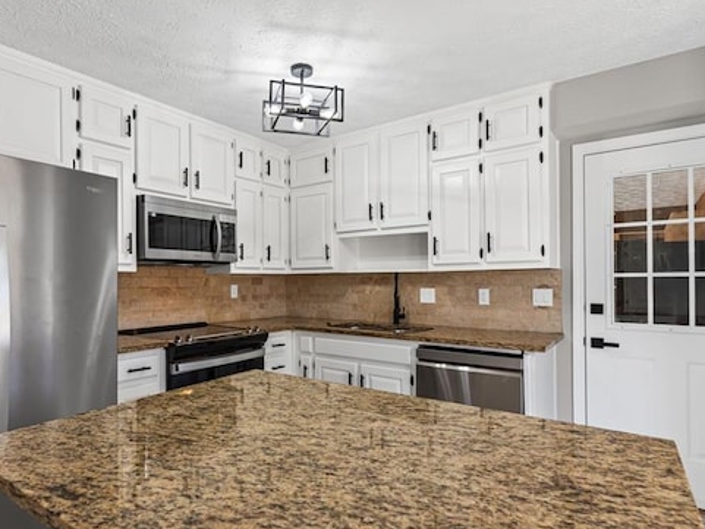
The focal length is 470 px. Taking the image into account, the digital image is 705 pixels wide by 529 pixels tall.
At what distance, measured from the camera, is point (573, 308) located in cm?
306

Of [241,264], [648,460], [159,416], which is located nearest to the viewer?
[648,460]

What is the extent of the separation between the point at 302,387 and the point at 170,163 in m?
2.06

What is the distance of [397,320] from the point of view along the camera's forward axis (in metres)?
3.74

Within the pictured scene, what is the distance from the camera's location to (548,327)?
124 inches

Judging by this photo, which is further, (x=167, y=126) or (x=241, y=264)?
(x=241, y=264)

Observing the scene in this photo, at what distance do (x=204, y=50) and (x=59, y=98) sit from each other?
836 millimetres

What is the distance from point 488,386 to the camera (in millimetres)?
2737

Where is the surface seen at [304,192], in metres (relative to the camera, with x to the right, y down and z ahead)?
(-0.41, -0.60, 3.90)

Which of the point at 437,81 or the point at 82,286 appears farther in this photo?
the point at 437,81

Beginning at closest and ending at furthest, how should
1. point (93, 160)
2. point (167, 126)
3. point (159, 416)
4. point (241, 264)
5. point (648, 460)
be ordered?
1. point (648, 460)
2. point (159, 416)
3. point (93, 160)
4. point (167, 126)
5. point (241, 264)

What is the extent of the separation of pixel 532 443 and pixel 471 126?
8.01 ft

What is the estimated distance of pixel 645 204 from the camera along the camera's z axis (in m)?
2.87

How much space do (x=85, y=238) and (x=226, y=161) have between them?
5.02 ft

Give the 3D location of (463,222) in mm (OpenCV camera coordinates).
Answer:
(719, -277, 3167)

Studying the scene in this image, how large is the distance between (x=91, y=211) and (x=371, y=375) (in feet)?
6.61

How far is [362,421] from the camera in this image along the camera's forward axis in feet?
3.91

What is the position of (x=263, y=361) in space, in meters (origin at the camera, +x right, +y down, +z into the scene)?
(-0.63, 0.68, 3.22)

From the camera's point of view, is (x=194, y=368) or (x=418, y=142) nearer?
(x=194, y=368)

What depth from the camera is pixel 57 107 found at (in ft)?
7.68

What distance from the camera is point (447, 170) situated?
322cm

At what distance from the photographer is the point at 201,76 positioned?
2.55 m

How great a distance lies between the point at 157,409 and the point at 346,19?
1718mm
